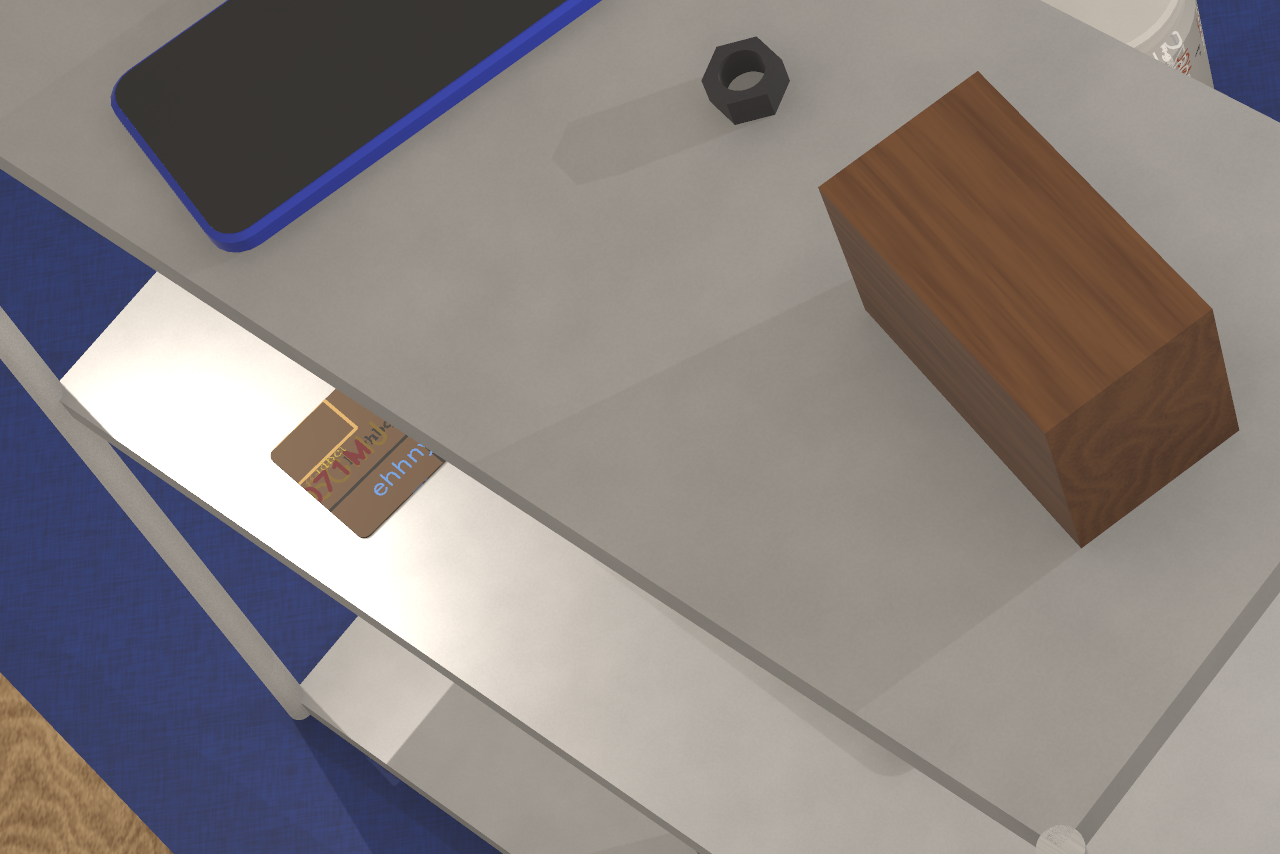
| point (272, 246) distance from the block near (1033, 307) | 0.237 m |
| sensor-to-block near (1033, 307) distance | 0.828 m |
| point (234, 852) depth from viewpoint | 1.506 m |
